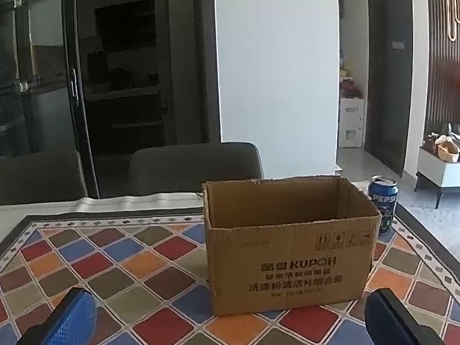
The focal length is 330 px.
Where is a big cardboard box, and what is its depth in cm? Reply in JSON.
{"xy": [285, 242], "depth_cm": 39.9}
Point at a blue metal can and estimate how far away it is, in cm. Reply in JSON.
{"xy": [380, 189], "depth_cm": 59.2}
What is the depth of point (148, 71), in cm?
268.8
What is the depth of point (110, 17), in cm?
243.9
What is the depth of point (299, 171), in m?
1.68
